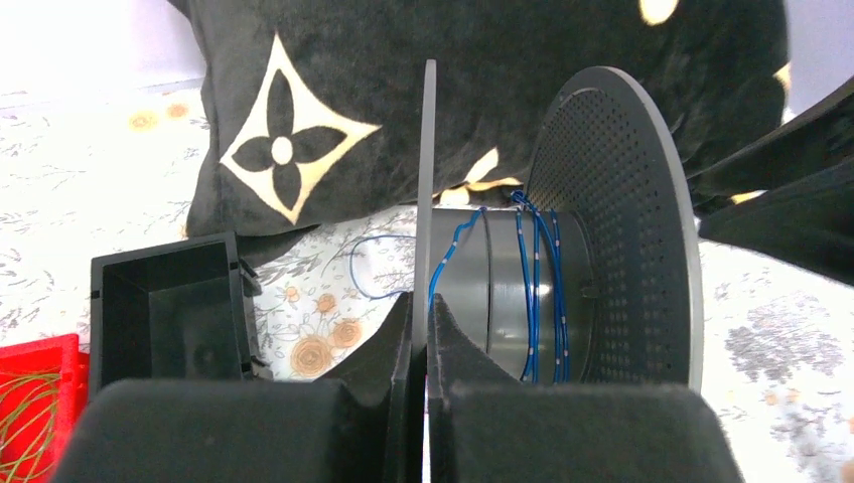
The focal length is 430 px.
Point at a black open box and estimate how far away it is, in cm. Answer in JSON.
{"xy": [166, 303], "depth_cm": 43.1}
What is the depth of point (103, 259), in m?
0.37
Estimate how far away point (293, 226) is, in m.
0.44
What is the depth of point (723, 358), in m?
0.47
